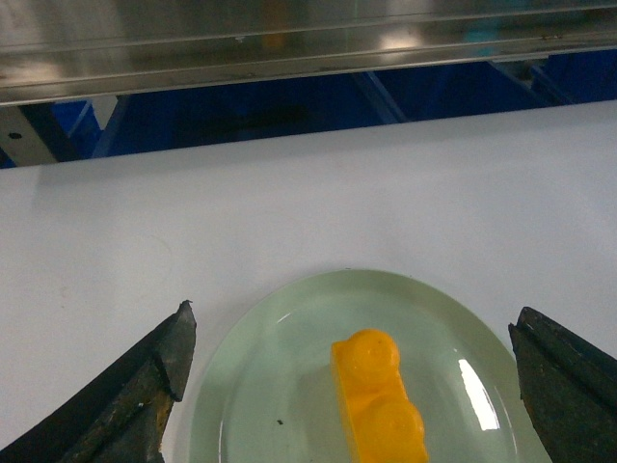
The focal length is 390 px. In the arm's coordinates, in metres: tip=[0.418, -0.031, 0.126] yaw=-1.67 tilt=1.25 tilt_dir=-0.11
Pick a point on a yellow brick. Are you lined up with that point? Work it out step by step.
Yellow brick: at (378, 405)
Where the gripper would land if it went straight down: (339, 432)
Gap right in the picture ≈ 0.018 m
Gap up in the picture ≈ 0.006 m
Picture right, in the arm's axes = (cos(yaw), sin(yaw)) = (cos(-1.67), sin(-1.67)) = (-0.099, -0.995)
Picture up, in the arm's axes = (-sin(yaw), cos(yaw)) = (0.995, -0.099)
Move = gap right · picture right + gap up · picture up = 0.018 · (-0.099, -0.995) + 0.006 · (0.995, -0.099) = (0.004, -0.019) m
Target = tip + move = (0.418, -0.031) + (0.004, -0.019) = (0.422, -0.050) m
Length of the move = √(0.004² + (-0.019)²) = 0.019 m
Lined up (within 0.02 m)? 0.019 < 0.02, so yes
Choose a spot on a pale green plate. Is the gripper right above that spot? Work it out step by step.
Pale green plate: at (260, 387)
Where the gripper would land if it went straight down: (339, 432)
Gap right in the picture ≈ -0.041 m
Gap up in the picture ≈ 0.032 m
Picture right, in the arm's axes = (cos(yaw), sin(yaw)) = (cos(-1.67), sin(-1.67)) = (-0.099, -0.995)
Picture up, in the arm's axes = (-sin(yaw), cos(yaw)) = (0.995, -0.099)
Move = gap right · picture right + gap up · picture up = -0.041 · (-0.099, -0.995) + 0.032 · (0.995, -0.099) = (0.036, 0.038) m
Target = tip + move = (0.418, -0.031) + (0.036, 0.038) = (0.454, 0.007) m
Length of the move = √(0.036² + 0.038²) = 0.052 m
Lined up (within 0.02 m)? 0.052 ≥ 0.02, so no
